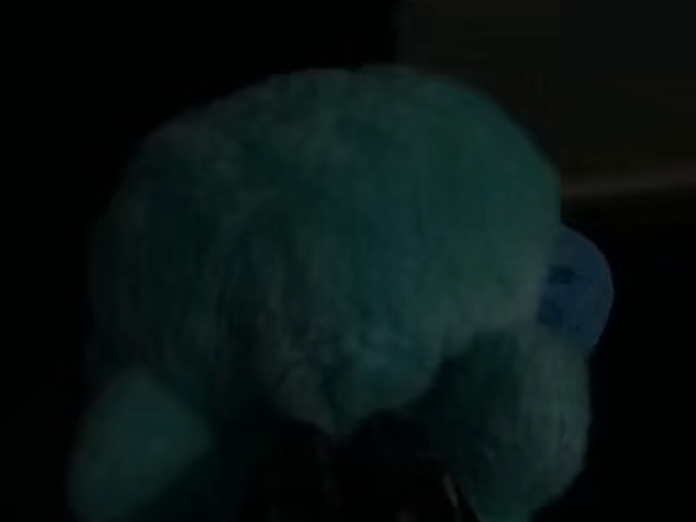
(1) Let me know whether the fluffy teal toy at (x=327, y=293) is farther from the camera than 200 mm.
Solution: No
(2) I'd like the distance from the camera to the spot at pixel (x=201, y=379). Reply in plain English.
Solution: Looks like 111 mm.
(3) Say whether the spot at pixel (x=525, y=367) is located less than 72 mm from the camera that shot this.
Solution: No
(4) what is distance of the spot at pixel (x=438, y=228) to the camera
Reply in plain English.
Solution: Roughly 112 mm.
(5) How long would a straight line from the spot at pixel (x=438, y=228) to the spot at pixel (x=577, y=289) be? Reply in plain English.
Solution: ~23 mm
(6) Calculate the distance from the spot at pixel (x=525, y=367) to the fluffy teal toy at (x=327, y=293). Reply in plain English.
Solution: Around 24 mm, point to point.
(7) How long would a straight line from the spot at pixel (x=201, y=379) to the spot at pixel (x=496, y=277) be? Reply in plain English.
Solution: About 39 mm.
